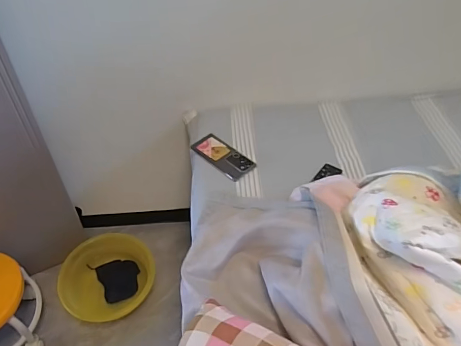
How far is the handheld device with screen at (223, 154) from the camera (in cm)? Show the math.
Edge pixels: (199, 139), (247, 173)
True size ≈ 14.6 cm
Size in the image = √((247 − 199)² + (173 − 139)²) = 59 px
Focal length ≈ 390 px
Depth = focal length × true size / size in the image = 390 × 14.6 / 59 = 96.5 cm
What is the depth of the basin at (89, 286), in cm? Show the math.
Edge pixels: (58, 276), (155, 276)
True size ≈ 31.1 cm
Size in the image = 155 − 58 = 97 px
Depth = focal length × true size / size in the image = 390 × 31.1 / 97 = 125.0 cm
